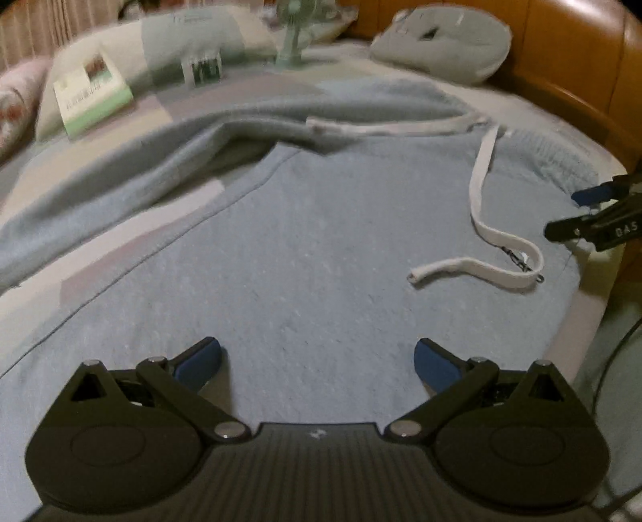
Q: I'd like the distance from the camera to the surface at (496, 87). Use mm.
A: 545 millimeters
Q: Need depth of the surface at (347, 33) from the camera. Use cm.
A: 86 centimeters
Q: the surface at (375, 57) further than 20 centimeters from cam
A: yes
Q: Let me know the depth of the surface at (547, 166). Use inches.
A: 10 inches
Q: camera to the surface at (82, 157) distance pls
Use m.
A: 0.35 meters
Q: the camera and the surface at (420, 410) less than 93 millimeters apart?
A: yes
